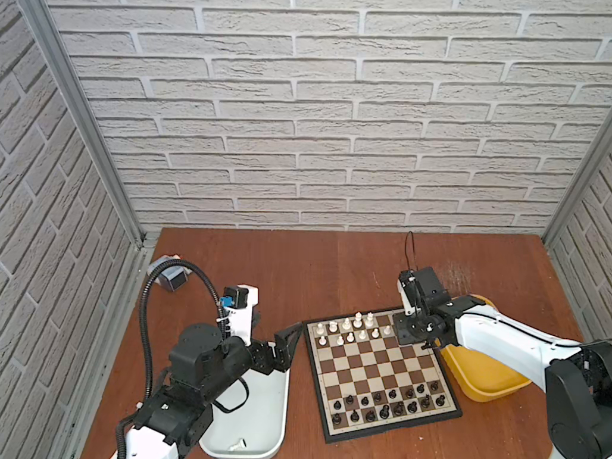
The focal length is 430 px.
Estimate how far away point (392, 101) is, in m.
0.978
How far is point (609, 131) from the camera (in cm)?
99.8
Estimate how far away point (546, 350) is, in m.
0.539
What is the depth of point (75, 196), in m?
0.970
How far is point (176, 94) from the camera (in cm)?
96.4
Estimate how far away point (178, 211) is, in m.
1.220
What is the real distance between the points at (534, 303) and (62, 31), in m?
1.237
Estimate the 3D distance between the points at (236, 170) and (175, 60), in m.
0.293
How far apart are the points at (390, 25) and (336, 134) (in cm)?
26.5
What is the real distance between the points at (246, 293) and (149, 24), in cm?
59.5
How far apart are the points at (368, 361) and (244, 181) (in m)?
0.571
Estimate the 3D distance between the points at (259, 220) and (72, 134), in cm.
49.4
